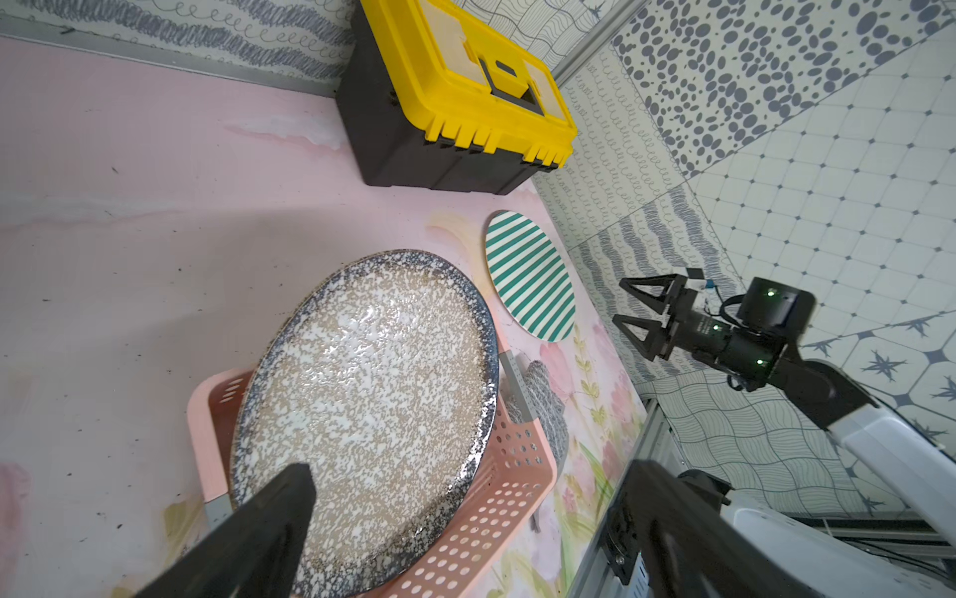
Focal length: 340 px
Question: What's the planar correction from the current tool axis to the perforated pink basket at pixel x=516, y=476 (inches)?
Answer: 2.0 in right, 10.8 in down

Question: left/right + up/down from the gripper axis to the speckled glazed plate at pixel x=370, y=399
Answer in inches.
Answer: 3.4 in left, 4.6 in down

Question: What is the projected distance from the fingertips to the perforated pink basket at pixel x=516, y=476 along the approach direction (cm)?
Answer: about 20.0 cm

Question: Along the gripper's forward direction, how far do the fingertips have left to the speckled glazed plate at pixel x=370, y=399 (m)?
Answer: about 0.152 m

